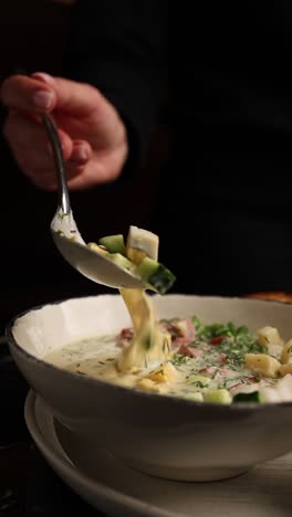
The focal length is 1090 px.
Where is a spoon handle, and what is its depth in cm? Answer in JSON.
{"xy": [58, 164], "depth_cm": 83.9}
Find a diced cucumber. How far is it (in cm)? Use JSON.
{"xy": [155, 275], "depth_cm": 64.9}
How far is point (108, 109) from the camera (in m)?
1.092
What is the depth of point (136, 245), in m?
0.675
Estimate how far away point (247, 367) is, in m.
0.713
